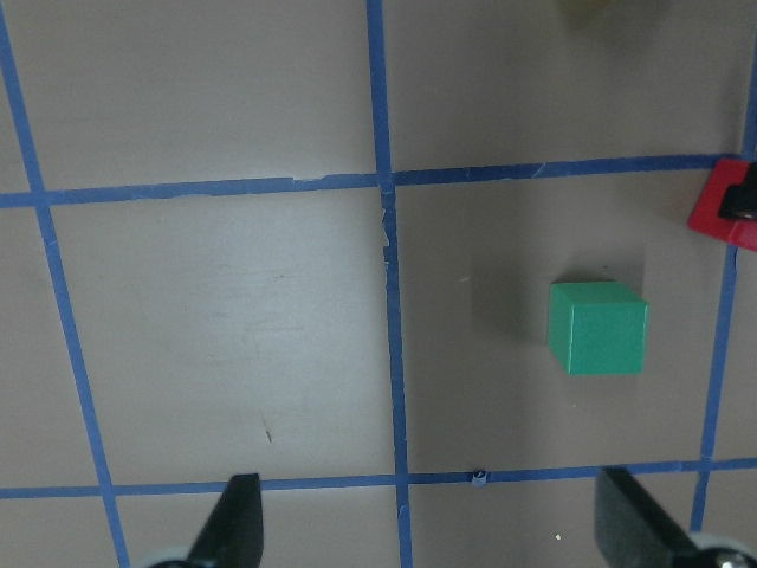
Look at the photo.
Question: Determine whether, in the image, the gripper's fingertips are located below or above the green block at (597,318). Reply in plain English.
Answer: The gripper's fingertips appear below the green block at (597,318) in the image.

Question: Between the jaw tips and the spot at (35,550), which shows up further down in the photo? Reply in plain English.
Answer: The spot at (35,550) is further down in the photo.

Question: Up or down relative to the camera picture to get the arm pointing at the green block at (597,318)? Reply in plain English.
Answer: Up, in its own frame.

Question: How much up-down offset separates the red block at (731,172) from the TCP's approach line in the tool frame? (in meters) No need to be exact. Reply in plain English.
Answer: About 0.11 m up.

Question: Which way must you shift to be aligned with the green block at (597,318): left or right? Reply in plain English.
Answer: Pretty sure it's right.

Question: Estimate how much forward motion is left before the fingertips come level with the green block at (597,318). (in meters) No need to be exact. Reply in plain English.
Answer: Around 0.19 m to go.

